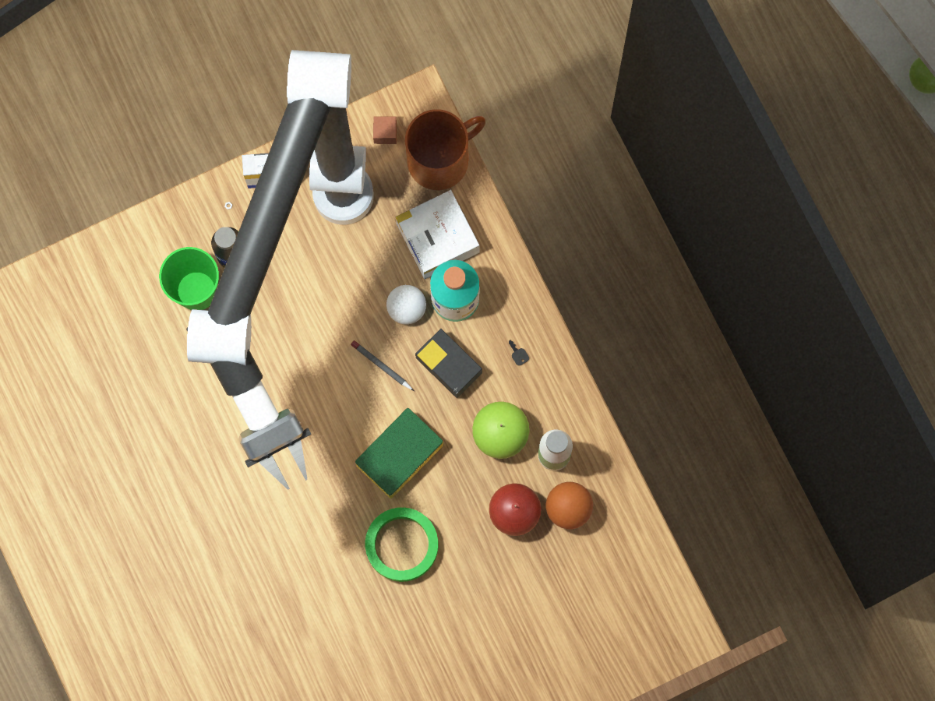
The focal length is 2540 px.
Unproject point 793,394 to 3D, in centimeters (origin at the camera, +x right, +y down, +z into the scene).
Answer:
(53.5, 7.2, 416.7)

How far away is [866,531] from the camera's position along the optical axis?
13.507 feet

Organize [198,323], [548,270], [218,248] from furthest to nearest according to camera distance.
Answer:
[548,270] > [218,248] > [198,323]

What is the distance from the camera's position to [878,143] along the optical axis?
459.3cm

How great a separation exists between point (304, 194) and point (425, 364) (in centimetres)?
31.5

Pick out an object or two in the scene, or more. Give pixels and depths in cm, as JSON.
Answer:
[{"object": "cup", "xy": [189, 277], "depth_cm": 366.6}]

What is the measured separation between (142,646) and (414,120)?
2.742 ft

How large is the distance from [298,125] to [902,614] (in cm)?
180.3

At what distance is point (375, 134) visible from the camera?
3.674m

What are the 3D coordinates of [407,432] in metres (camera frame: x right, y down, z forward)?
(-0.084, 0.116, 3.589)

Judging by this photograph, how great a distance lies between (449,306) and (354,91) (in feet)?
3.764

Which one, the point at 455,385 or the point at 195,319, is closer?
the point at 195,319

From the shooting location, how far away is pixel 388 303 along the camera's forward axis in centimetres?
362.0

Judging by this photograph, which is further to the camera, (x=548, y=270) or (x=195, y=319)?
(x=548, y=270)

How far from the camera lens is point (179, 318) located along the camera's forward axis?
3.659m

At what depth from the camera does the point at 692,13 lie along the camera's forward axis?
11.808 feet

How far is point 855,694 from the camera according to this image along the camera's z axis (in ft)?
14.481

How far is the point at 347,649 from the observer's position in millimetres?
3572
